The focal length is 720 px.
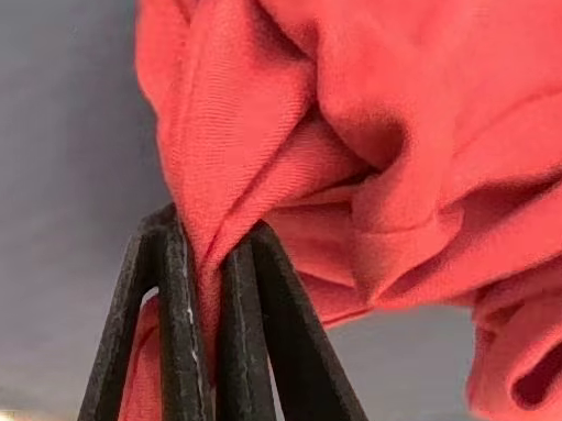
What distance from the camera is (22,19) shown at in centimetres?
17.3

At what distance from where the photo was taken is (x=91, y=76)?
0.178 meters

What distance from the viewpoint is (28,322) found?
0.182 meters

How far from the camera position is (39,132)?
0.175m

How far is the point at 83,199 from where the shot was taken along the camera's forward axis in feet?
0.589

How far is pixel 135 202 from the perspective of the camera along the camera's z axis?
0.604 feet
